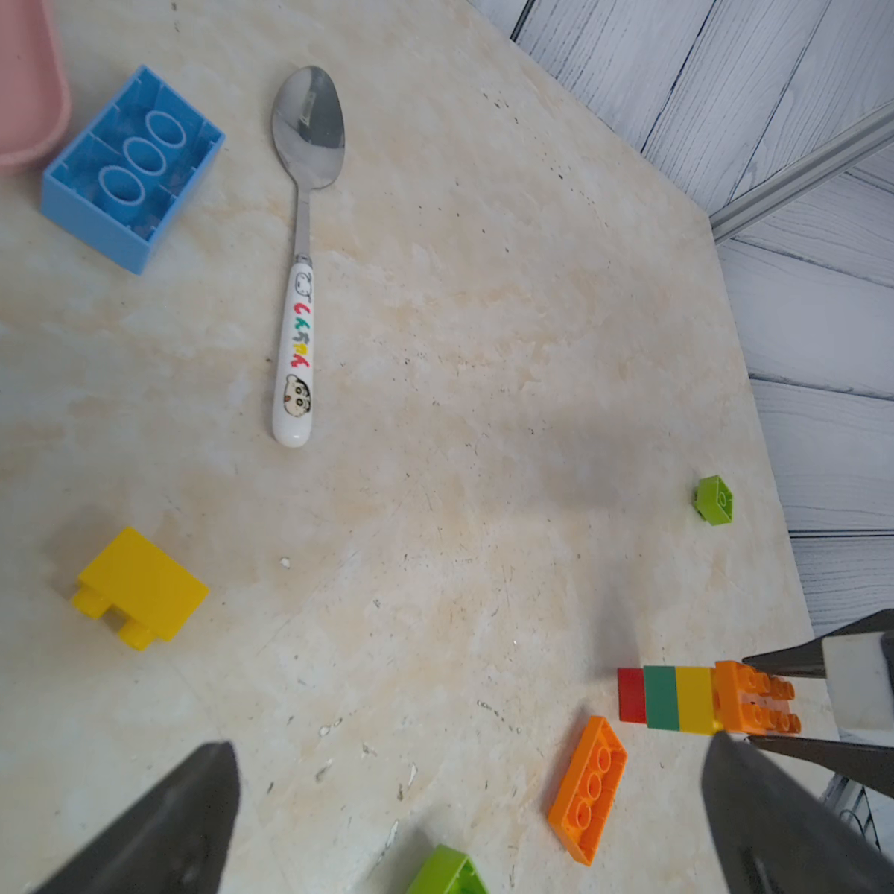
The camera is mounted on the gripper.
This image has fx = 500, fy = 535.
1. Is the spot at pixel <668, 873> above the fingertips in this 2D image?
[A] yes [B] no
B
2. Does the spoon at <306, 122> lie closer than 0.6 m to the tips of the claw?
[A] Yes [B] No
A
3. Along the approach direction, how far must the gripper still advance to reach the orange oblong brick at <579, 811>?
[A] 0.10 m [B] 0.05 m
A
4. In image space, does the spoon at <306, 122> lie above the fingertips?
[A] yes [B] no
A
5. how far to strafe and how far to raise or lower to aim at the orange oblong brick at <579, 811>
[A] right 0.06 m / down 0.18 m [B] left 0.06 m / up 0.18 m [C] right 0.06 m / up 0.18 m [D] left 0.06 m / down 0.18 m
A
